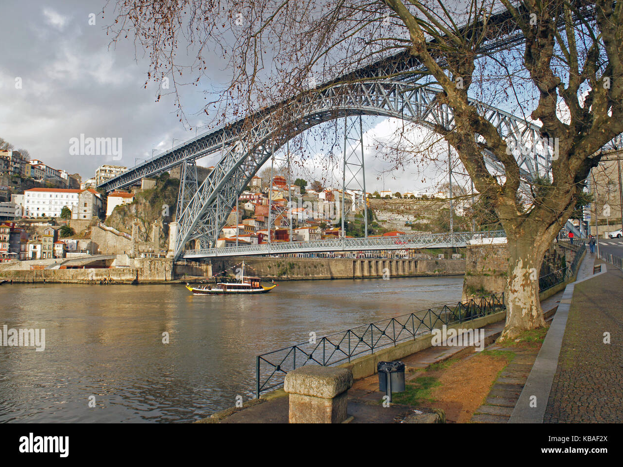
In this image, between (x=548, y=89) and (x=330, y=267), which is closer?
(x=548, y=89)

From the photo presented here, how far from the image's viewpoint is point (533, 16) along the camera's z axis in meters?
6.30

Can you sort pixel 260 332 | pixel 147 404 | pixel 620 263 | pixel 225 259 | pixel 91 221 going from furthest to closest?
pixel 91 221 > pixel 225 259 > pixel 620 263 > pixel 260 332 > pixel 147 404

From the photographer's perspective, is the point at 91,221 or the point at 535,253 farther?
the point at 91,221

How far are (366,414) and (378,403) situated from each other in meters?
0.56

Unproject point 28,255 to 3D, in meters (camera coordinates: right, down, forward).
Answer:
(-37.38, 2.85, 57.49)

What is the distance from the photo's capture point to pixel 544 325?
7363 millimetres

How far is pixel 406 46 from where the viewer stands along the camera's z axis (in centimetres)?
627

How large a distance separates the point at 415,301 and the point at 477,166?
20.0m

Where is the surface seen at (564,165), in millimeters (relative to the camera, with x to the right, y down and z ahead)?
(3888, -1045, 6641)

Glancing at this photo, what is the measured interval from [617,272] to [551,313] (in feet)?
41.5

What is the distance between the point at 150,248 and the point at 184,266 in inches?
409

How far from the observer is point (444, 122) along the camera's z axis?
1591cm

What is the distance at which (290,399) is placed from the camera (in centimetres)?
352

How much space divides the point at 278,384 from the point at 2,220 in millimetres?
78470

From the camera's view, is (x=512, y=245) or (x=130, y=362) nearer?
(x=512, y=245)

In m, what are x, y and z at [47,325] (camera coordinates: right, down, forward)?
(-10.91, 3.79, 18.00)

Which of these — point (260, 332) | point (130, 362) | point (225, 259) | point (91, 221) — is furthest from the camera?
point (91, 221)

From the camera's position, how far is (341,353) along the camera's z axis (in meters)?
10.8

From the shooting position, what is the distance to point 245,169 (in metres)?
45.6

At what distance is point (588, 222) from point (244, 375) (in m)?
50.1

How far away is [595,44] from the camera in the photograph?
631 centimetres

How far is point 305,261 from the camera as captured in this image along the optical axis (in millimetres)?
53878
